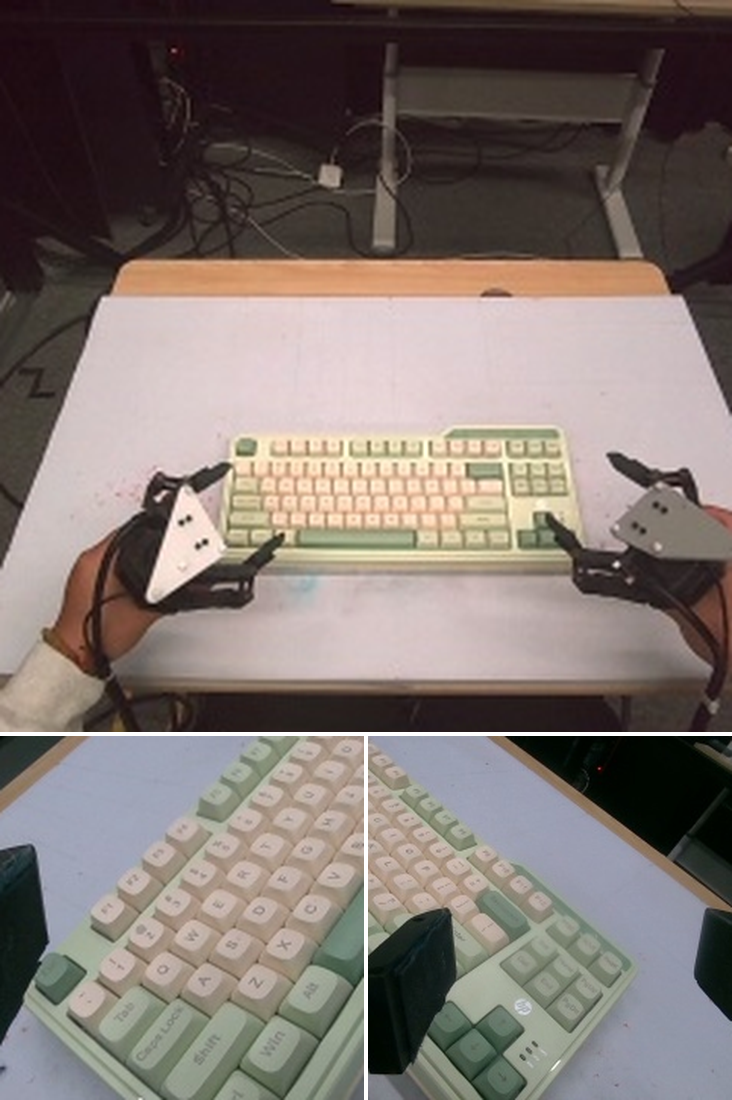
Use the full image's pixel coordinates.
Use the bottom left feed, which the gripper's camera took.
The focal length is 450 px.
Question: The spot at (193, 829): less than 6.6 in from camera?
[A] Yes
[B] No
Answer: [B] No

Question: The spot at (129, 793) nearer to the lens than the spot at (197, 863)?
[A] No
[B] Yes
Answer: [A] No

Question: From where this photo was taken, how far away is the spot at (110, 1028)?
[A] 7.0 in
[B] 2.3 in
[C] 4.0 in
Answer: [A] 7.0 in

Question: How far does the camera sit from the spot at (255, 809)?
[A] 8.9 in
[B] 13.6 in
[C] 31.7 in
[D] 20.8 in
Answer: [A] 8.9 in

